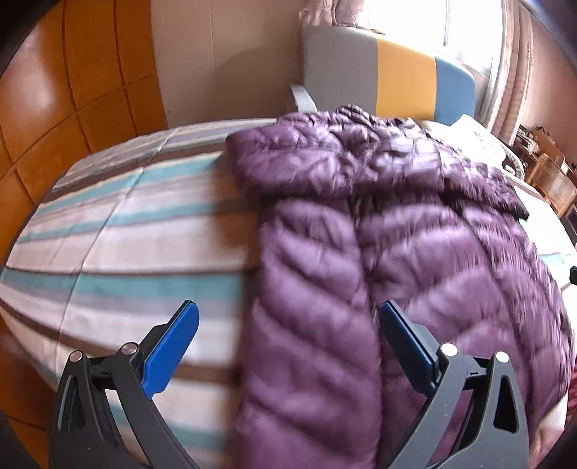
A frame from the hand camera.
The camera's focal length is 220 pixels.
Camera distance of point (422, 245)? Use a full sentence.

Along the camera's viewing axis, point (422, 245) is 0.157 metres out.

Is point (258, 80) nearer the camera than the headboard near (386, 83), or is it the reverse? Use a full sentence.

Point (258, 80) and the headboard near (386, 83) differ in depth, and the closer of them is the headboard near (386, 83).

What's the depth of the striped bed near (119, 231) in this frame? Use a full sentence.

The estimated depth of the striped bed near (119, 231) from the camera is 0.211 metres.

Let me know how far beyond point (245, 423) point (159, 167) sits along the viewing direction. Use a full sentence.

The additional distance from the camera to point (159, 167), beyond point (245, 423), is 0.207 metres.

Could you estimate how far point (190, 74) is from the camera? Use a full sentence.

From the viewpoint of this photo, point (190, 74) is 0.963 metres away.

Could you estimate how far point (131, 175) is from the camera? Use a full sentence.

Measured from the camera, point (131, 175) is 0.285 metres away.

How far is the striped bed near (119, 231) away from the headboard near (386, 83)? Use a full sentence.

The headboard near (386, 83) lies at a distance from the striped bed near (119, 231) of about 1.129 metres.

